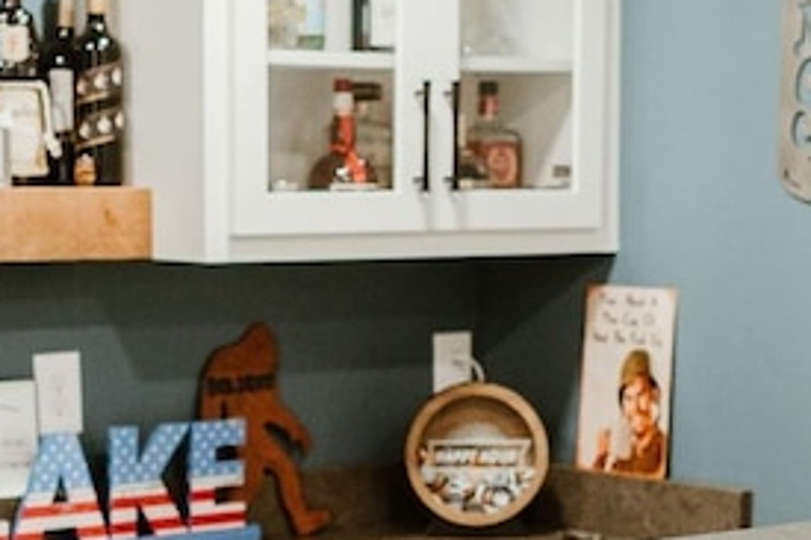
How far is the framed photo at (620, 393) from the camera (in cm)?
460.2
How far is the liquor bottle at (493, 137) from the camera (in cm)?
449.2
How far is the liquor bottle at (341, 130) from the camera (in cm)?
421.9
